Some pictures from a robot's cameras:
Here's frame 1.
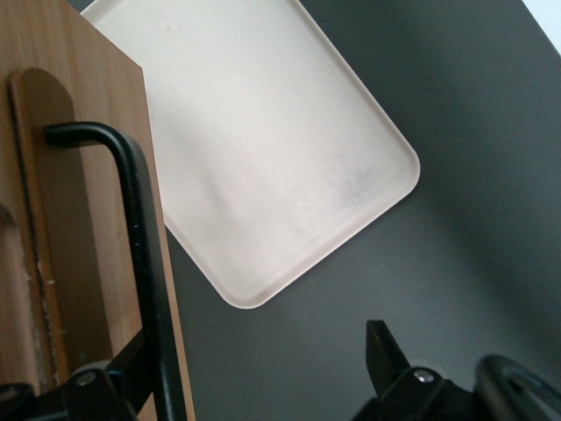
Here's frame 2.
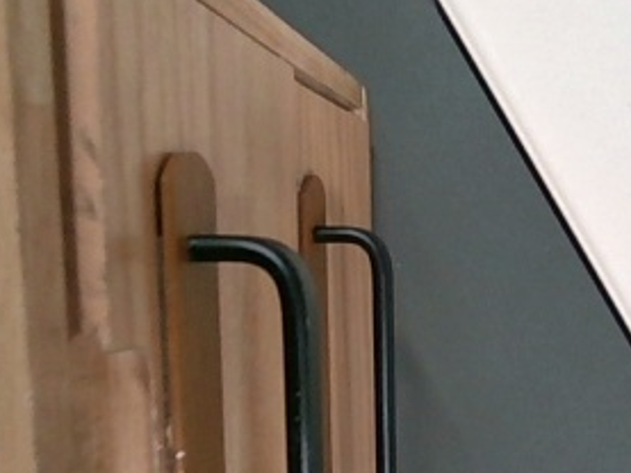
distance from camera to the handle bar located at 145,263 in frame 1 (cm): 12.1
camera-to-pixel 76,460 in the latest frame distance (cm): 19.6
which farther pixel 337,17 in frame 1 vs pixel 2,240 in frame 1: pixel 337,17 in frame 1
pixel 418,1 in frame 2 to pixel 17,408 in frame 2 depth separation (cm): 31.0
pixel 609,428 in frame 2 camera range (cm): 46.4
